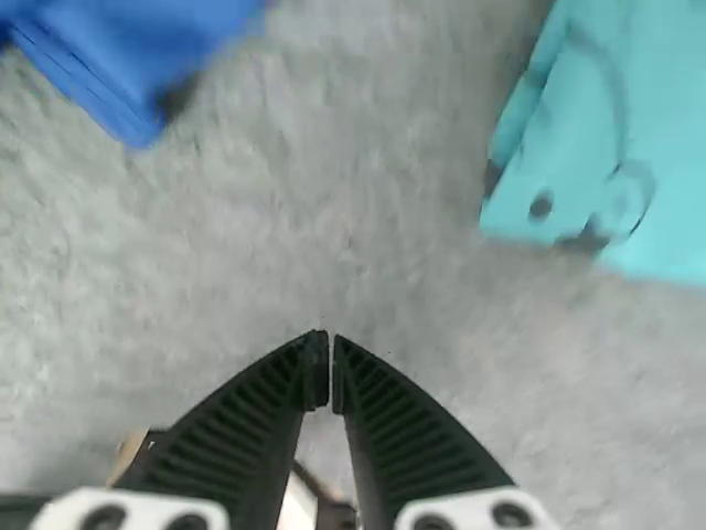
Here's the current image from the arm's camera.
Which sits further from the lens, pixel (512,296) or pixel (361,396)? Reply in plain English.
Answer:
For pixel (361,396) versus pixel (512,296), the deeper object is pixel (512,296).
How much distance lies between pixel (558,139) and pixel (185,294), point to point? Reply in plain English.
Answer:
The real-world distance between pixel (558,139) and pixel (185,294) is approximately 170 mm.
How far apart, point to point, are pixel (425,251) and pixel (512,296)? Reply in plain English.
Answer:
The direct distance between pixel (425,251) and pixel (512,296) works out to 46 mm.
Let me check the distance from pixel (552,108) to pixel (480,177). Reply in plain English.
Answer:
Measured point to point, pixel (552,108) and pixel (480,177) are 41 mm apart.
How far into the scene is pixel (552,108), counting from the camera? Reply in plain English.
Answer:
The camera is separated from pixel (552,108) by 168 mm.
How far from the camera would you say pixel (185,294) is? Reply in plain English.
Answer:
The distance between the lens and pixel (185,294) is 230 mm.
